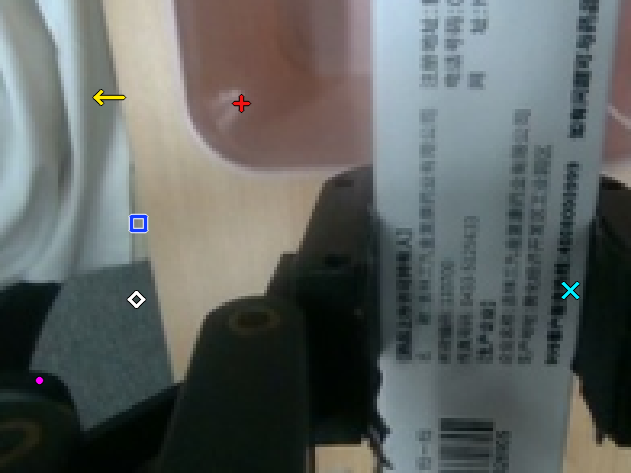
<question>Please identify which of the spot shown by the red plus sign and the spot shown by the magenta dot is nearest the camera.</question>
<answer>The spot shown by the red plus sign.</answer>
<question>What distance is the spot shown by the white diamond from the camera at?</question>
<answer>110.8 centimeters.</answer>
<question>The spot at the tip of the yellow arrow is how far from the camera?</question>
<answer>35.3 centimeters.</answer>
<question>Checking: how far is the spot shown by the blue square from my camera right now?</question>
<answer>42.0 centimeters.</answer>
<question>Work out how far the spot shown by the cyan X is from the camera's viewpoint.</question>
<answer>8.5 centimeters.</answer>
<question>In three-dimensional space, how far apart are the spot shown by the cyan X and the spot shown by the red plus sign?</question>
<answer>18.2 centimeters.</answer>
